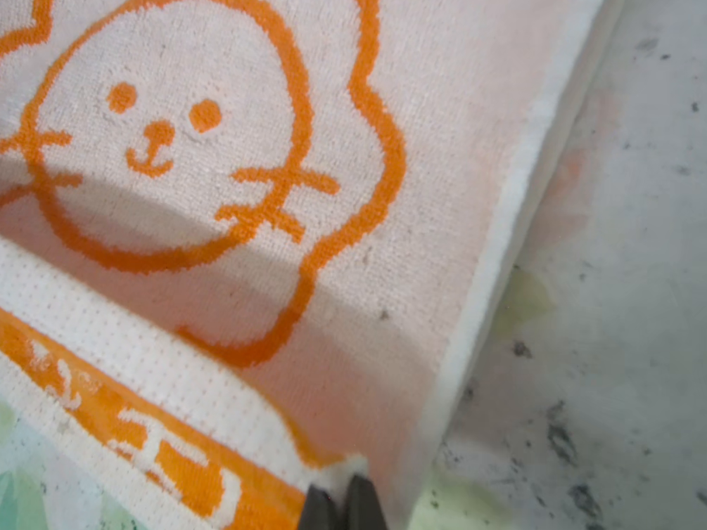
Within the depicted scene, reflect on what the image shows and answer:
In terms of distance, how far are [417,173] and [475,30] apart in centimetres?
3.8

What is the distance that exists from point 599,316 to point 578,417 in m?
0.024

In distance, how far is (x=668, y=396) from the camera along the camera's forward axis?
0.384 feet

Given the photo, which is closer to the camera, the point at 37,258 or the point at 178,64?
the point at 37,258

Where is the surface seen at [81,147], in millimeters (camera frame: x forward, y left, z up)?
(161, 95, 39)

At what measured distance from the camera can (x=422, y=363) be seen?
5.01 inches

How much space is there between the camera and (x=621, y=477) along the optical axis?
0.395 ft

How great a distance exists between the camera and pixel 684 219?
0.379ft

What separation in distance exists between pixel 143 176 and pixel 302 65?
0.208 ft

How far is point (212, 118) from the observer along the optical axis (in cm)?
14.7

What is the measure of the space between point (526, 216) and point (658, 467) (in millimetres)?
64

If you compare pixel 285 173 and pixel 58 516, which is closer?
pixel 285 173

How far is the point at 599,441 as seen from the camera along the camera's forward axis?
122mm

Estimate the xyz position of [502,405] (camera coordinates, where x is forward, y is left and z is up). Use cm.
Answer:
(12.9, -3.9, -3.5)

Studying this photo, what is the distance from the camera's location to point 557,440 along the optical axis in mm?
125

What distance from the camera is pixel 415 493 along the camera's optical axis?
4.79 inches

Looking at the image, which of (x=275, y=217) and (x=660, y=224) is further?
(x=275, y=217)

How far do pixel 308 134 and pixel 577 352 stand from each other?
0.092 meters

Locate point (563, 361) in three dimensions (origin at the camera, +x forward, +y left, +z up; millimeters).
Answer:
(124, -54, -23)

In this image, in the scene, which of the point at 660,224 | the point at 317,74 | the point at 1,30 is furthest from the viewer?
the point at 1,30

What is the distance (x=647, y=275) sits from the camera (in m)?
0.118

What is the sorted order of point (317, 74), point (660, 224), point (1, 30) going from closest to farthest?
point (660, 224) → point (317, 74) → point (1, 30)

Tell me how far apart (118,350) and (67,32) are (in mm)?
119
